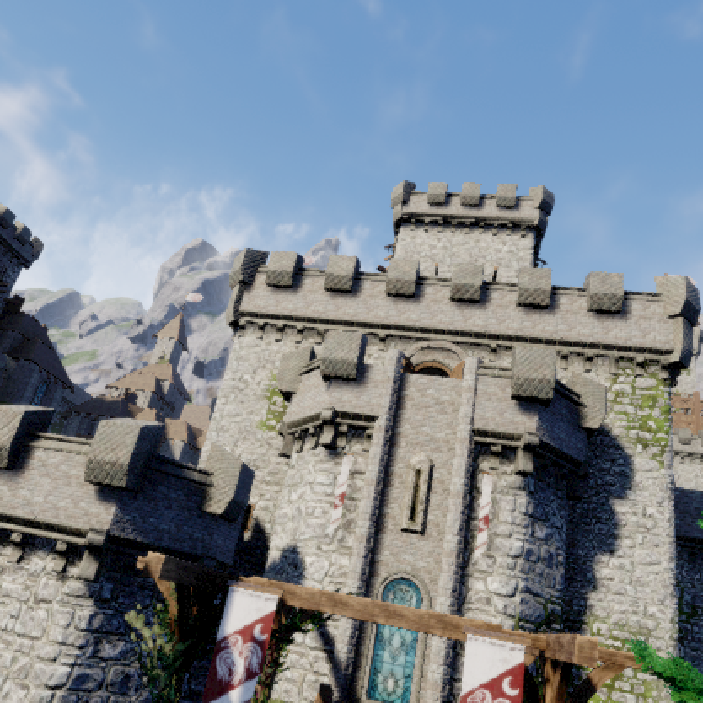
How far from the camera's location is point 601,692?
17725 mm

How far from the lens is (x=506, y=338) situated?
24349 millimetres

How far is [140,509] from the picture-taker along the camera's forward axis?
15.4 meters

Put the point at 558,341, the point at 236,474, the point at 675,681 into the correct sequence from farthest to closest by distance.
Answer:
the point at 558,341 > the point at 236,474 > the point at 675,681

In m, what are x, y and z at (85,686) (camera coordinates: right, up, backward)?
(-7.24, -9.14, -13.61)

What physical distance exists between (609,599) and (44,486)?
19.6 metres

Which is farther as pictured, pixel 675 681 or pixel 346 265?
pixel 346 265

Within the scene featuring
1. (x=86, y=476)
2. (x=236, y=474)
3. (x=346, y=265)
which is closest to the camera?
(x=86, y=476)

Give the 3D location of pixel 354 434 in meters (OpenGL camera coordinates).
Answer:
(0.13, -3.15, -19.84)

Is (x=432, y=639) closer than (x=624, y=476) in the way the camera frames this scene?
Yes

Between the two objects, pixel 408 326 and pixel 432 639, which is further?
pixel 408 326

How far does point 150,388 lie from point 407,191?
44911 millimetres

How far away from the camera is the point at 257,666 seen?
762 centimetres

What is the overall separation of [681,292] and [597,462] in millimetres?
8379

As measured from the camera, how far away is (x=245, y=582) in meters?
8.60

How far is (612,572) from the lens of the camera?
64.1ft

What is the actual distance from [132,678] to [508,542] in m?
12.2

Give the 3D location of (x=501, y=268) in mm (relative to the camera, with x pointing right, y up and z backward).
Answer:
(10656, 5634, -39411)

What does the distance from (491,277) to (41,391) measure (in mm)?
46036

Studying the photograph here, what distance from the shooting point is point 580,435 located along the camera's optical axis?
20.3 m

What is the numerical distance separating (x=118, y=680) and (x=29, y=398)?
46.7 m

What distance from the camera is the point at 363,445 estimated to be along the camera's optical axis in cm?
1958

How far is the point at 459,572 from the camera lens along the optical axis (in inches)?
657
